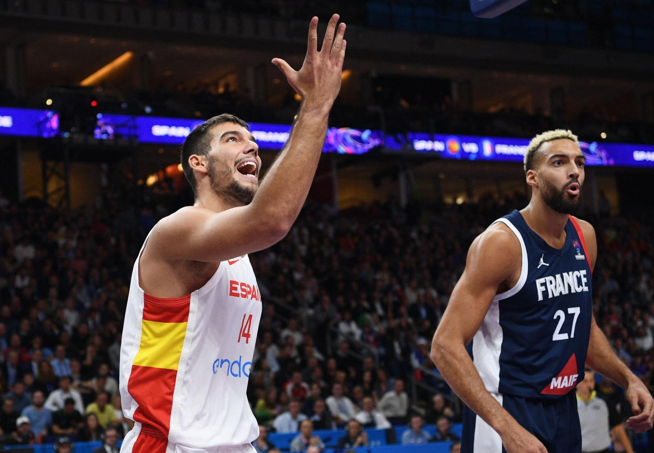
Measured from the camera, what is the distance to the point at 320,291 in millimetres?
19115

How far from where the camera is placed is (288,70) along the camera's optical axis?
284 cm

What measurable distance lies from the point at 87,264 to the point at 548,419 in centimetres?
1427

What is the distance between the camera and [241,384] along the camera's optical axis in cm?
329

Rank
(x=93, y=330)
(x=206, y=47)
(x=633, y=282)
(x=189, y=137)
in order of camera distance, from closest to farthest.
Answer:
(x=189, y=137) < (x=93, y=330) < (x=633, y=282) < (x=206, y=47)

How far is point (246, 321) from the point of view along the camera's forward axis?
333 centimetres

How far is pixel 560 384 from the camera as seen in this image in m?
4.22

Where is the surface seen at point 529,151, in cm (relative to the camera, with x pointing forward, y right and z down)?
(465, 111, -41)

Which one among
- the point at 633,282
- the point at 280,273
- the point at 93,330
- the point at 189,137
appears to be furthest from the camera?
the point at 633,282

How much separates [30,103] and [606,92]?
2347 centimetres

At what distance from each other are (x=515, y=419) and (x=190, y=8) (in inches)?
929

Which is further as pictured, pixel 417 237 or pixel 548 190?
pixel 417 237

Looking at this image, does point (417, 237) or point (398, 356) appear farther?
point (417, 237)

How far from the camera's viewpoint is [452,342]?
13.4 ft

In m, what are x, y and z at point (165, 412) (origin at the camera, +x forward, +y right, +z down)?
(3.10, -0.59, 0.68)

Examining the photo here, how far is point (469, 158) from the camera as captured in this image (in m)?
28.9

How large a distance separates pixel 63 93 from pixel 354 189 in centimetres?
1321

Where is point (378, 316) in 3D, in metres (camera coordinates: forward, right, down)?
(18.37, 1.11, 1.95)

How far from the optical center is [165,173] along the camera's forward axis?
28.0 meters

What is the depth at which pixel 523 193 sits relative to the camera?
31.8 m

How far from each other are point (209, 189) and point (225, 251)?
662mm

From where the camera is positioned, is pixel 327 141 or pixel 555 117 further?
pixel 555 117

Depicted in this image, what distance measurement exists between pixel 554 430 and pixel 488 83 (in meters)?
30.5
